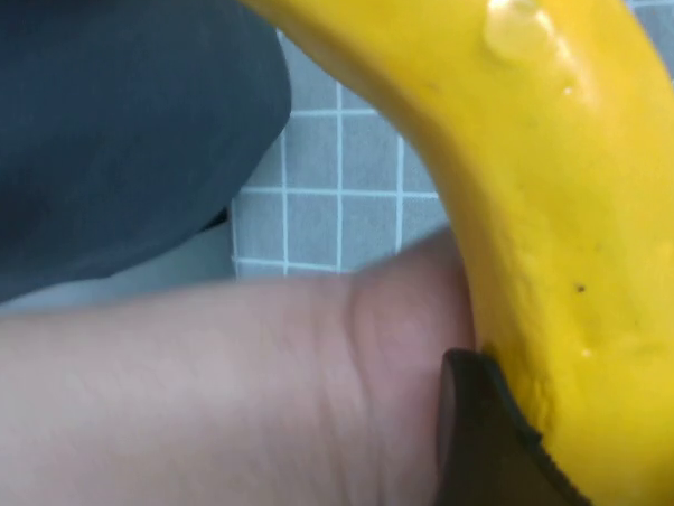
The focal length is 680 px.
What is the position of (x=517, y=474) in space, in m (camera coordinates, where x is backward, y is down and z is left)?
(-0.072, 0.024, -0.019)

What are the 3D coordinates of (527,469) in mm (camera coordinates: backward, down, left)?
(-73, 23, -20)

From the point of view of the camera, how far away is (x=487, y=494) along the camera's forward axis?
0.067 m

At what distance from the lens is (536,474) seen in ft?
0.237

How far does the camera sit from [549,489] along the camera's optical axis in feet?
0.225

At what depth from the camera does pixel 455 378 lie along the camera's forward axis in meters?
0.103

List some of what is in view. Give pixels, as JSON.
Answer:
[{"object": "banana", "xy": [554, 189]}]

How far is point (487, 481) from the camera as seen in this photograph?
70 millimetres

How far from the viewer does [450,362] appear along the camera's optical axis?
0.111 meters

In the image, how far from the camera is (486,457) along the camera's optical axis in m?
0.076

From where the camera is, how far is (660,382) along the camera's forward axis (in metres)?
0.084
